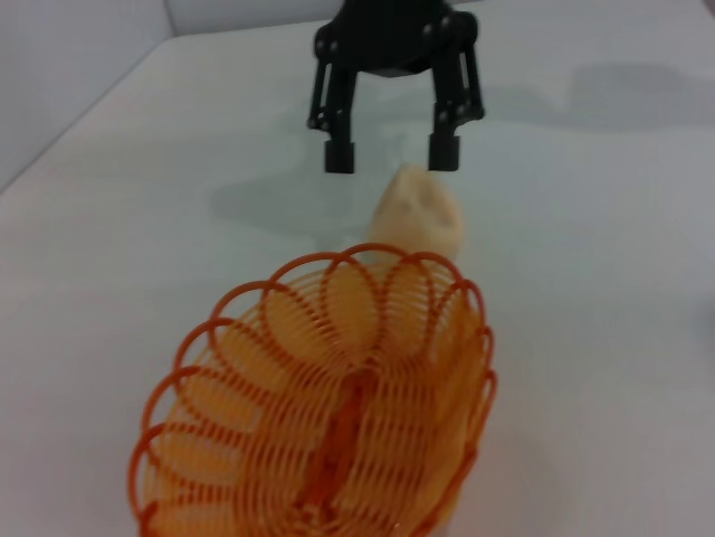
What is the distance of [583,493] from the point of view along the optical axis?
0.861 feet

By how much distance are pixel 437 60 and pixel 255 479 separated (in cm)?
21.2

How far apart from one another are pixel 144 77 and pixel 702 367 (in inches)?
23.66

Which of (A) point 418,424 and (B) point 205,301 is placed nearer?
(A) point 418,424

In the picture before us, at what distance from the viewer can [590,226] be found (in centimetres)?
39.5

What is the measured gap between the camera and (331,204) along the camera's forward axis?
45.9 centimetres

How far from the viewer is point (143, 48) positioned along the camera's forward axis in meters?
0.742

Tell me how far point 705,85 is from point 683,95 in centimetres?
2.4

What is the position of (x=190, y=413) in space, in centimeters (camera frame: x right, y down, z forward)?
(-6.4, 5.7, 27.5)

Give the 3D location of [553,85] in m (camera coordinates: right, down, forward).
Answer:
(0.164, -0.150, 0.553)

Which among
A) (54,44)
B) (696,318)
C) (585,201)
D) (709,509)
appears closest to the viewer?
(709,509)

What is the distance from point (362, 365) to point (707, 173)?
0.259 metres

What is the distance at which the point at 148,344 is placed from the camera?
1.216 feet

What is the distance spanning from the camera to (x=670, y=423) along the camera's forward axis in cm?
28.2

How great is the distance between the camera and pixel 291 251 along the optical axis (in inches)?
16.54

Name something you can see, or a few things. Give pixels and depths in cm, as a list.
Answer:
- basket [324, 414]: 29.4 cm
- pastry [420, 213]: 36.4 cm

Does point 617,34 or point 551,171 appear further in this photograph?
point 617,34

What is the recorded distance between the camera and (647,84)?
528 mm
